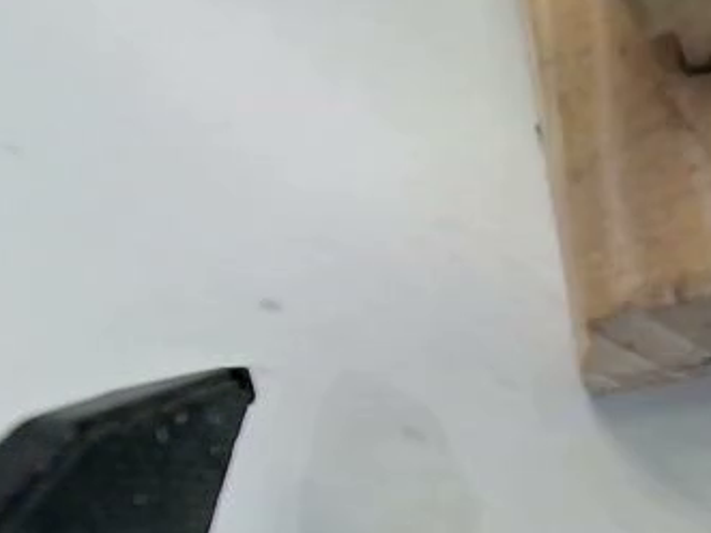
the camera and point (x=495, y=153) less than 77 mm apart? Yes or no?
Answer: No
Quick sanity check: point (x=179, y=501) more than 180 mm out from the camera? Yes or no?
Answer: No
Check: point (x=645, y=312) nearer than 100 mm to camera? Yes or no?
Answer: Yes
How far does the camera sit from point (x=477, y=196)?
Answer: 120 mm
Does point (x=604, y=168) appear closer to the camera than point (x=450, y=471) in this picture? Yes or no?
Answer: Yes
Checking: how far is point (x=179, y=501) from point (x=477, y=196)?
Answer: 72 mm
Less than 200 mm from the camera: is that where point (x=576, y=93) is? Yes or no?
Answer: Yes
